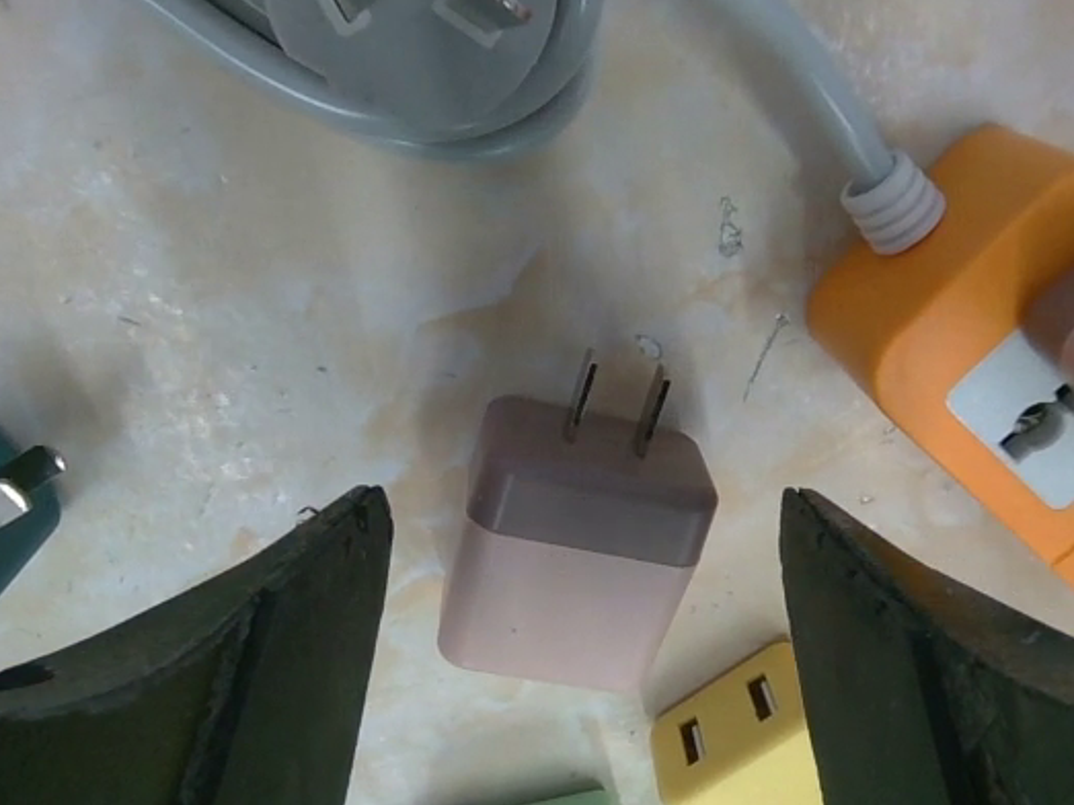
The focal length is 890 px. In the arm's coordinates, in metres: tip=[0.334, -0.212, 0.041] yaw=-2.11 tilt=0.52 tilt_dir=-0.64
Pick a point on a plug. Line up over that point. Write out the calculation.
Plug: at (590, 510)
Where the gripper would land: (583, 513)
Error right in the picture ≈ 0.001 m
Error up in the picture ≈ 0.002 m
Picture right, in the arm's axes = (cos(yaw), sin(yaw)) = (cos(-2.11), sin(-2.11)) = (-0.513, -0.858)
Picture up, in the arm's axes = (-sin(yaw), cos(yaw)) = (0.858, -0.513)
Move = error right × picture right + error up × picture up = 0.001 × (-0.513, -0.858) + 0.002 × (0.858, -0.513) = (0.001, -0.002) m
Target = tip + move = (0.334, -0.212) + (0.001, -0.002) = (0.335, -0.214) m
Distance to move = √(0.001² + (-0.002)²) = 0.002 m
Lined up already (within 0.02 m)? 0.002 < 0.02, so yes
